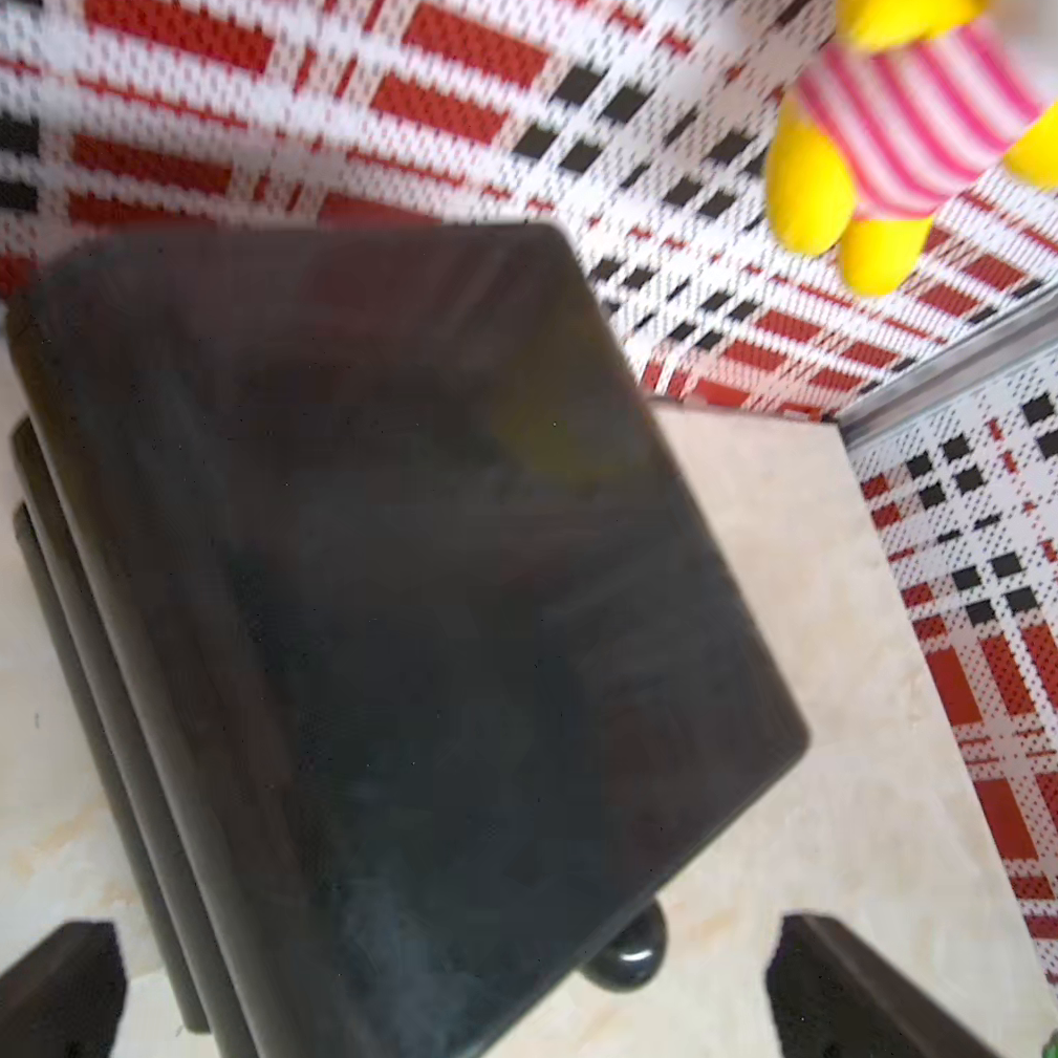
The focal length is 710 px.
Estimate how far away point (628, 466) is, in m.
0.226
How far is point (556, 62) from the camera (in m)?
0.316
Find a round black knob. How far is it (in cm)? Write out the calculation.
Location: (611, 975)
Opposite edges: (601, 986), (666, 926)
Span in pixels = √((666 - 601)² + (986 - 926)²) = 88 px
Physical span ≈ 2.4 cm
Depth = focal length · physical span / span in pixels = 710 · 2.4 / 88 = 19.4 cm
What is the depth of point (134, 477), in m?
0.159
